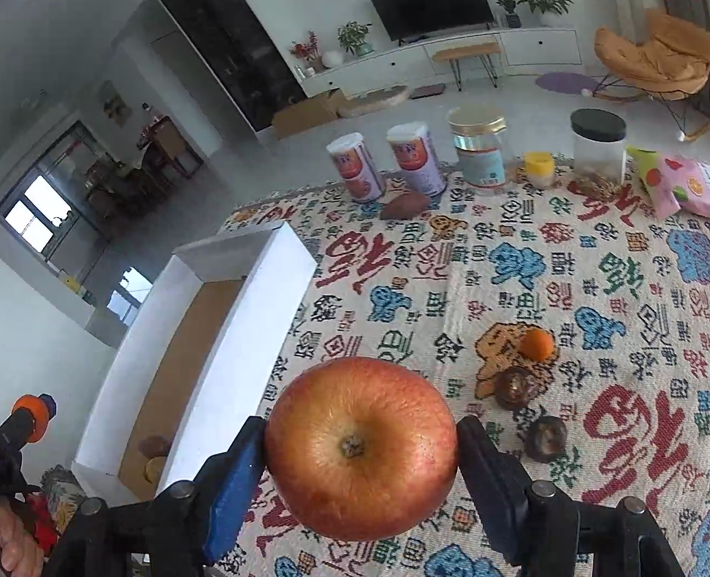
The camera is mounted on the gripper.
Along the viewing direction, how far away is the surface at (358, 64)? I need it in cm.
238.1 cm
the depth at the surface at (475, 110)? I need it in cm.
42.8 cm
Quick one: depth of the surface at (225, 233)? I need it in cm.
54.5 cm
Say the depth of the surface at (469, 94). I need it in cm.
204.8 cm
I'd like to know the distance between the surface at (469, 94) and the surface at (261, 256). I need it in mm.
2317 mm
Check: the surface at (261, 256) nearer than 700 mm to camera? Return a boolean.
true
